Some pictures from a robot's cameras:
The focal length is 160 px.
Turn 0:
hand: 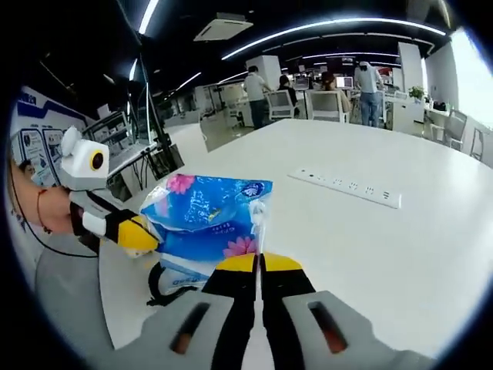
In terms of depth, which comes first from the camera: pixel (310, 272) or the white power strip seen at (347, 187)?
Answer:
pixel (310, 272)
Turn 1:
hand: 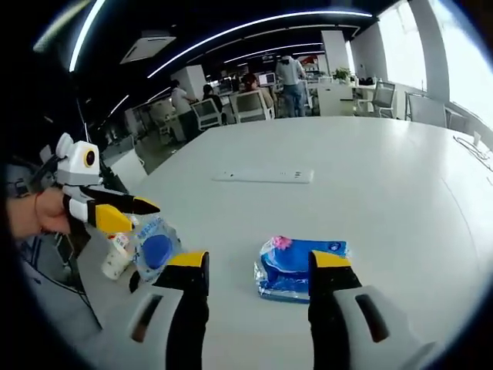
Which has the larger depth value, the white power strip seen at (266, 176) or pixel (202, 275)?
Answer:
the white power strip seen at (266, 176)
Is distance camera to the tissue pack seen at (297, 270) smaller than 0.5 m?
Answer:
yep
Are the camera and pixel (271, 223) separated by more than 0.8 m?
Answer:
nope
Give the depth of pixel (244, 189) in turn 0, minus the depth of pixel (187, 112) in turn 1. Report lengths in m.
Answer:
-2.88 m
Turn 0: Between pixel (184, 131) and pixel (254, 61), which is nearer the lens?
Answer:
pixel (184, 131)
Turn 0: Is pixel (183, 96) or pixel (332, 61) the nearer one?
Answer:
pixel (332, 61)
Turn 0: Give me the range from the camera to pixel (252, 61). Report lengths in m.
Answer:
around 3.95 m
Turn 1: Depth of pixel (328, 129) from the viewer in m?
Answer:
around 0.65 m
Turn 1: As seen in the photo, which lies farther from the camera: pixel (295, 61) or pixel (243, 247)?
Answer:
pixel (295, 61)
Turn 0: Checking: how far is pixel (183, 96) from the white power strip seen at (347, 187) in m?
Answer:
around 5.46 m
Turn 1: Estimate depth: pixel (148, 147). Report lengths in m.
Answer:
around 3.96 m
